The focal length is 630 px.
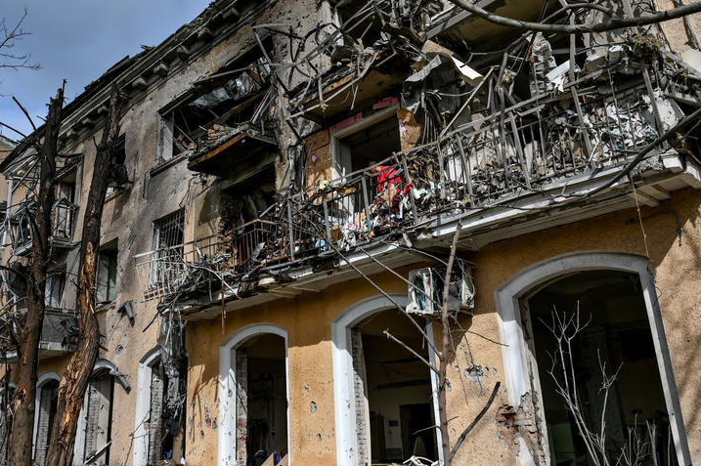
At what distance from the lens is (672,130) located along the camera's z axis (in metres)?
3.24

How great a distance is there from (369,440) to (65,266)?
36.3 feet

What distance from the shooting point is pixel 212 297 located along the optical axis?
11.4m

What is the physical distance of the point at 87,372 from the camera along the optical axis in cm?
953

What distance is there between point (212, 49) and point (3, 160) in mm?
11792

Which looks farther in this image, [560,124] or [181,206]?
[181,206]

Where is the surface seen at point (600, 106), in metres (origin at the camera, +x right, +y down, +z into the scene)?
(2.94, -1.50, 7.66)

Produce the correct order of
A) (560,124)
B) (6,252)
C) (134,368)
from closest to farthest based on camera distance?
1. (560,124)
2. (134,368)
3. (6,252)

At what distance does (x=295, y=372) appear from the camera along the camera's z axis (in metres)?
10.7

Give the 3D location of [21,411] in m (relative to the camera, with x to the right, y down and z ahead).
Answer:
(-5.37, 2.93, 10.00)

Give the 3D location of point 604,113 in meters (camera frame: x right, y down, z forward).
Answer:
(2.94, -1.40, 7.56)

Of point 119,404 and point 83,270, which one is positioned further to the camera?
point 119,404

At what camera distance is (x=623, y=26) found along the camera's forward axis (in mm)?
2669

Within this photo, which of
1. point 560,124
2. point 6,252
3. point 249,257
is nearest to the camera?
point 560,124

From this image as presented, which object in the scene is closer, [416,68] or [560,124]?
[560,124]

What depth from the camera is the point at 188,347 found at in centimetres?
1270

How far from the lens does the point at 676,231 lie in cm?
756

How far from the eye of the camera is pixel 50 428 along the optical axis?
54.0ft

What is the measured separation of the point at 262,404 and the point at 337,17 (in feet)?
30.8

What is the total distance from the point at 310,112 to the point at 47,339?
29.4 ft

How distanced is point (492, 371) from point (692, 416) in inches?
88.1

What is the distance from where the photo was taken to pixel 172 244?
47.4 ft

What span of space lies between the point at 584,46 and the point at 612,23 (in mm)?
6647
